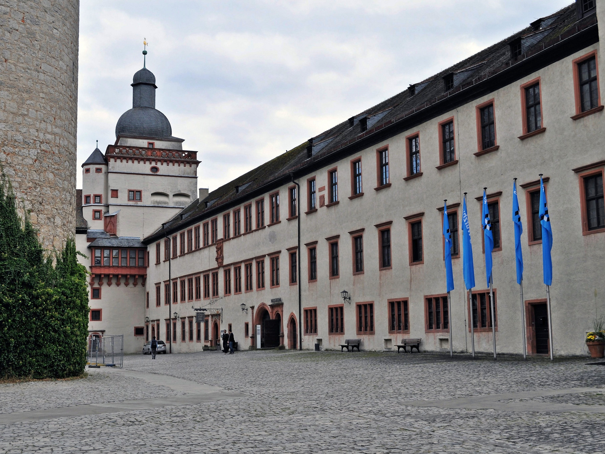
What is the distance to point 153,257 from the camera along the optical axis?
216 feet

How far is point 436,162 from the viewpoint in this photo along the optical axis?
96.7ft

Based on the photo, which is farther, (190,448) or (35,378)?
(35,378)

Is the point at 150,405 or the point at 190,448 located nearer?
the point at 190,448

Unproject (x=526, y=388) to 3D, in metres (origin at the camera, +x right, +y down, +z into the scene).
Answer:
(4.14, 2.98, 14.12)

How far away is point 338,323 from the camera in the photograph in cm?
3606

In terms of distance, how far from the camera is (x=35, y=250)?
20012 millimetres

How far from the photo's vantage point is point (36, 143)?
20528mm

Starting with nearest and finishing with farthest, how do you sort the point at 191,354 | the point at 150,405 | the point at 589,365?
1. the point at 150,405
2. the point at 589,365
3. the point at 191,354

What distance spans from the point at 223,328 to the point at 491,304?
29.5 m

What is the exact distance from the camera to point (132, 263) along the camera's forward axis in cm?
6668

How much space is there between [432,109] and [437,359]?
10220 millimetres

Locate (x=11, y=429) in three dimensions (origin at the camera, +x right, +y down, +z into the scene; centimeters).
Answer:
(-383, 267, 1007)

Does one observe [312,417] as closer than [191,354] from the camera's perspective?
Yes

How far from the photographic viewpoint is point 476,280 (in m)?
27.0

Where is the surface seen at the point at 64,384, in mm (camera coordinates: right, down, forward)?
(-5698, 3773, 18319)

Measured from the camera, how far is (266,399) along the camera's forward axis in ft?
45.9

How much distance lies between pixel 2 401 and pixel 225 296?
36636 millimetres

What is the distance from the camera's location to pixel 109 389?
17.2m

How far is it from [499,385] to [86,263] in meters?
54.2

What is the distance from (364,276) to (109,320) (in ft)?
122

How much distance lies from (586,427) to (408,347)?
71.8 ft

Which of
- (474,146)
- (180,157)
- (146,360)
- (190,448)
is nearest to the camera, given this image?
(190,448)
